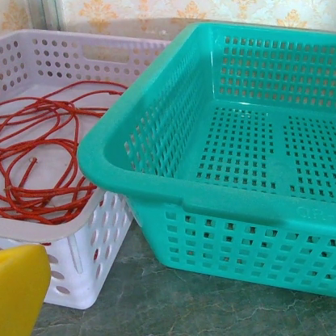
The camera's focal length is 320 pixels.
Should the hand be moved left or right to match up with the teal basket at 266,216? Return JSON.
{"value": "right"}
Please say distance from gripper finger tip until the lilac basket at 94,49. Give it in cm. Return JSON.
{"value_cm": 40.7}
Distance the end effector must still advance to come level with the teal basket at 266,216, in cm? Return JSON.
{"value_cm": 3.7}
